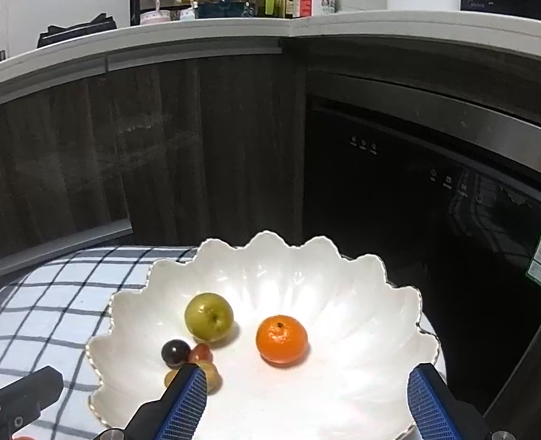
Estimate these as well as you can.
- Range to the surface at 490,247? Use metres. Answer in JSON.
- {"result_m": 0.389}
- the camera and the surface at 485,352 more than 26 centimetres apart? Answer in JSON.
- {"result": true}
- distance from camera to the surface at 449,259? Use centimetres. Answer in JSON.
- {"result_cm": 46.2}
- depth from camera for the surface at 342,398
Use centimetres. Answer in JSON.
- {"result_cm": 26.2}
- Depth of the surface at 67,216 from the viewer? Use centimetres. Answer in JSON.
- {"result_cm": 64.5}
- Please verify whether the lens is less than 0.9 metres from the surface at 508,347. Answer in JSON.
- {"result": true}
